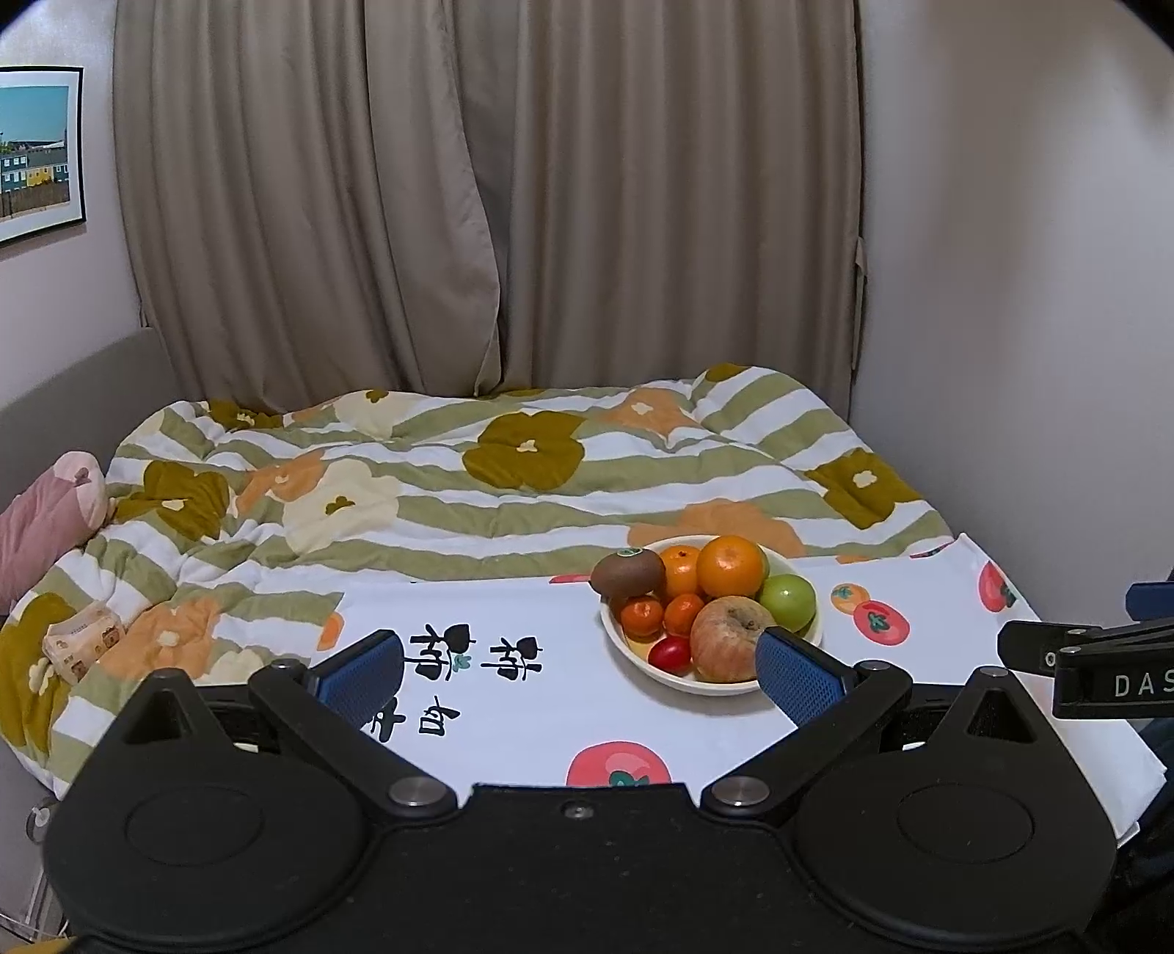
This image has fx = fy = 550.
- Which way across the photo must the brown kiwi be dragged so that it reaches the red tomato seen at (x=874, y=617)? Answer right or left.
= right
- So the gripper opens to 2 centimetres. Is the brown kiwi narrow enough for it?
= no
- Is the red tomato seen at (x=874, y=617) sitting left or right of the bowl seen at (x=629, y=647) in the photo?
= right
